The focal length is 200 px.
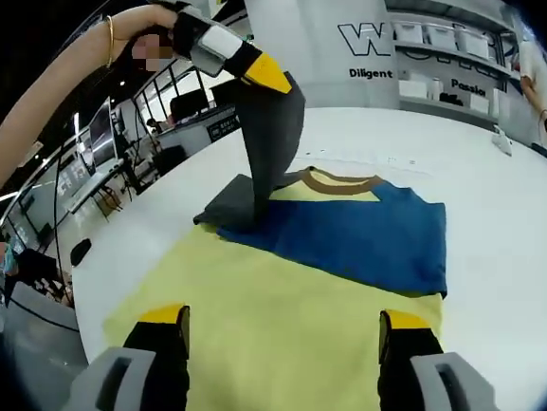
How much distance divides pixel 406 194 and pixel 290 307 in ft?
0.73

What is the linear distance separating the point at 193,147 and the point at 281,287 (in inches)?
93.59

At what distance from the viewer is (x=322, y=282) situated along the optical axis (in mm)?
181

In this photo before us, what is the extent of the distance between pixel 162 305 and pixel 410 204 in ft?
1.14

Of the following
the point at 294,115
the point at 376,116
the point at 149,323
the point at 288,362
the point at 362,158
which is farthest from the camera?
the point at 376,116

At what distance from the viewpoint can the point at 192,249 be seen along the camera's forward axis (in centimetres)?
26.9

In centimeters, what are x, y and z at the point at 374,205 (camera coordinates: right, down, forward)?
(13.4, -0.2, 24.2)

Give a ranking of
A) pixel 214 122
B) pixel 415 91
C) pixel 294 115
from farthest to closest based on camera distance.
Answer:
pixel 214 122 > pixel 415 91 > pixel 294 115

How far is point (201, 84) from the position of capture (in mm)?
3535

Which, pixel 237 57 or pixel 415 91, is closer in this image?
pixel 237 57

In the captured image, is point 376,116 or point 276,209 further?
point 376,116

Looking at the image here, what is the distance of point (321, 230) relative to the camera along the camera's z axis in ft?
0.77

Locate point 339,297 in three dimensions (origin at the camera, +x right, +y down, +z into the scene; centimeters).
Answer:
(6.1, 8.4, 16.3)

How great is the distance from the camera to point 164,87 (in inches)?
160.90

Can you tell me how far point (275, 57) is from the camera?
2048 millimetres

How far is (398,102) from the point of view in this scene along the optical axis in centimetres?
137.4

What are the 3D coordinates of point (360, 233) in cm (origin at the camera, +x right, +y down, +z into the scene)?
(9.9, 3.1, 21.1)

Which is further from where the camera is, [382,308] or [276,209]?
[276,209]

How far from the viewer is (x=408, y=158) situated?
342mm

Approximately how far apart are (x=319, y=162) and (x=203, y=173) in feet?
1.01

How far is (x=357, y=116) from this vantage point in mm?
670

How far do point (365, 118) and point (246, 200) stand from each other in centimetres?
58.7

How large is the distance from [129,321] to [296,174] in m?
0.36
